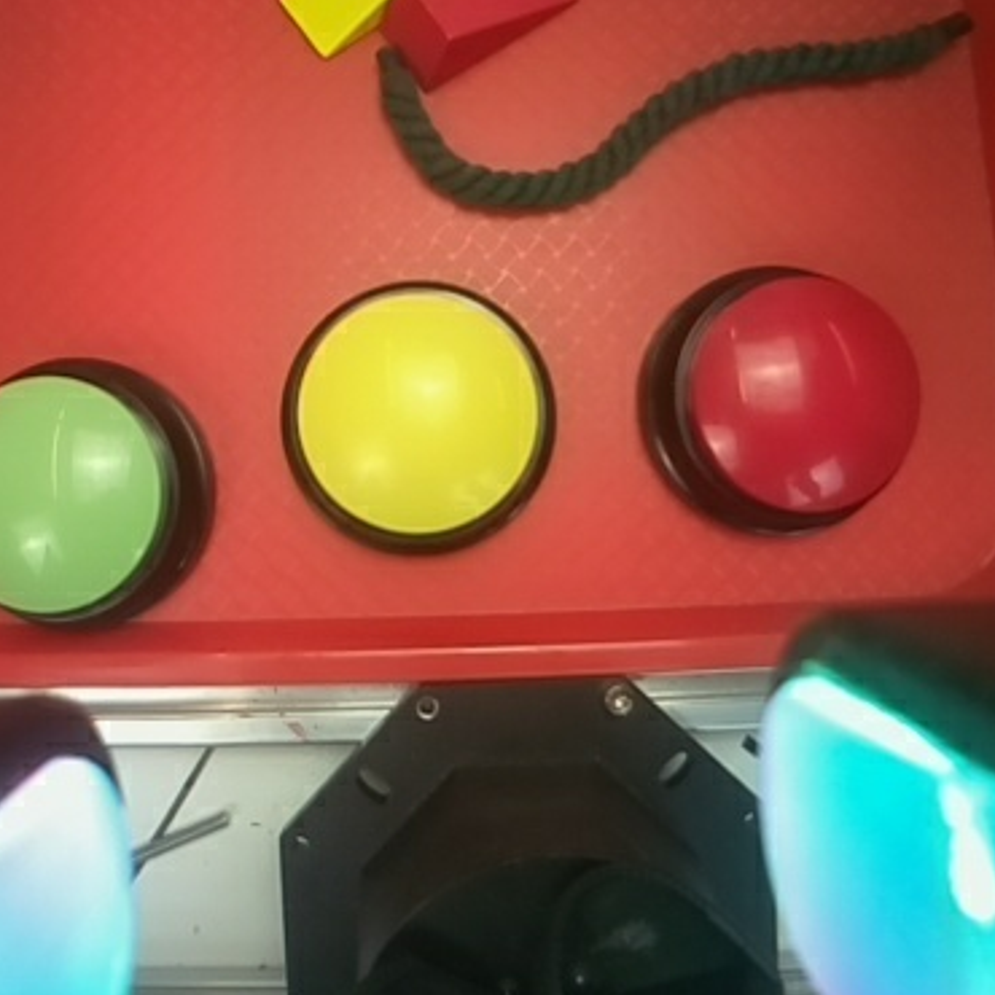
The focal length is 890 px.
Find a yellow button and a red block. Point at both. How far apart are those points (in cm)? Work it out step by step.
Yellow button: at (415, 412), depth ~ 25.9 cm
Red block: at (477, 6), depth ~ 29.1 cm
Difference in the image plane ~ 13.7 cm
Depth difference = 29.1 - 25.9 = 3.2 cm
Distance = sqrt(difference in the image plane**2 + depth difference**2) = sqrt(13.7**2 + 3.2**2) = 14.1 cm
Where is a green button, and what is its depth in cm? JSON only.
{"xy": [55, 498], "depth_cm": 25.0}
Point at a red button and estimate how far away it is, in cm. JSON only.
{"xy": [800, 391], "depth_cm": 26.4}
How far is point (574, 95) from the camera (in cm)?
30.6
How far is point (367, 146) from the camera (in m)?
0.304
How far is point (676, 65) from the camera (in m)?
0.308
